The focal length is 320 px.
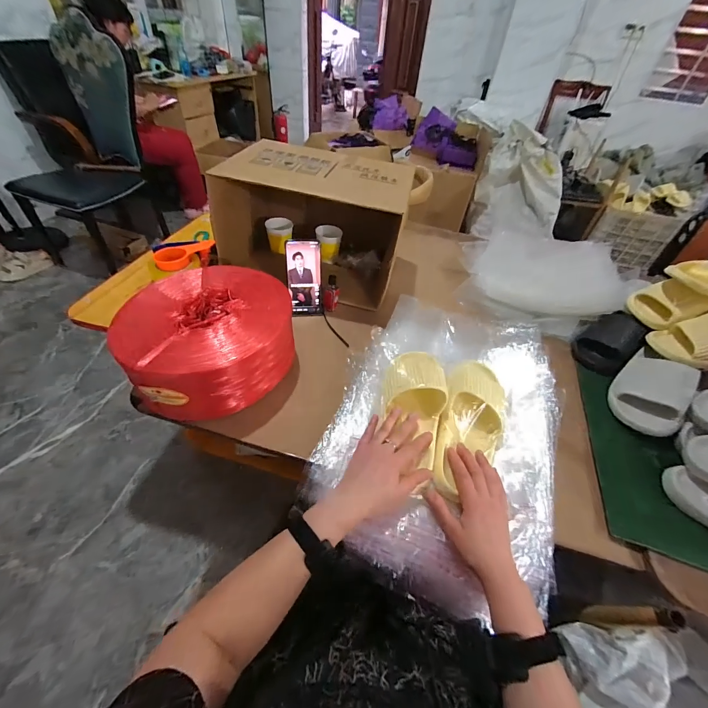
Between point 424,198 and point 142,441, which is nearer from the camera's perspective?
point 142,441

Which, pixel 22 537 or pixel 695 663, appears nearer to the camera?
pixel 695 663

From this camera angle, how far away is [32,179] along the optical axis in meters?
1.667

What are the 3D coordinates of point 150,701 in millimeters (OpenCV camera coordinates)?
(-148, 254, 235)

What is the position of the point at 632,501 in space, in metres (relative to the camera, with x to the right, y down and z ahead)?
(0.470, 0.249, 0.542)

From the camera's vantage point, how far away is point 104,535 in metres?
1.001

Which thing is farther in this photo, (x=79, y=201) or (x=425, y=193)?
(x=79, y=201)

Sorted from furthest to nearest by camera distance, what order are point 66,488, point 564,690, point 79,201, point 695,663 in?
point 79,201 → point 66,488 → point 695,663 → point 564,690

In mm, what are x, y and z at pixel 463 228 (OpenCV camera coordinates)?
(900, -1032, 2637)

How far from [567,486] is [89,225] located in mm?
2199

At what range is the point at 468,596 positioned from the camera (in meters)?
0.436

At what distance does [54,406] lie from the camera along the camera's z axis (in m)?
1.239

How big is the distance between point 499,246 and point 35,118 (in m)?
2.651

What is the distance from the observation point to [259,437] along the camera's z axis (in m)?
0.533

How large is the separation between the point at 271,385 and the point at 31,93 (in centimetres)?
257.4

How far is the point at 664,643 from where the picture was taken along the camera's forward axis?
471mm

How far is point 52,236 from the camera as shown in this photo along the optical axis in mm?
1780

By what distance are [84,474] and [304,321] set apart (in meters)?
1.041

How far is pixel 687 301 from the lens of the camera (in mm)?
668

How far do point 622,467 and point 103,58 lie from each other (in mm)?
2560

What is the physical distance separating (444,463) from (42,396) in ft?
5.222

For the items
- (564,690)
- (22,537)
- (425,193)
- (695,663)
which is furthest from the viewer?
(425,193)

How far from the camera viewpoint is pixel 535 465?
50.2cm
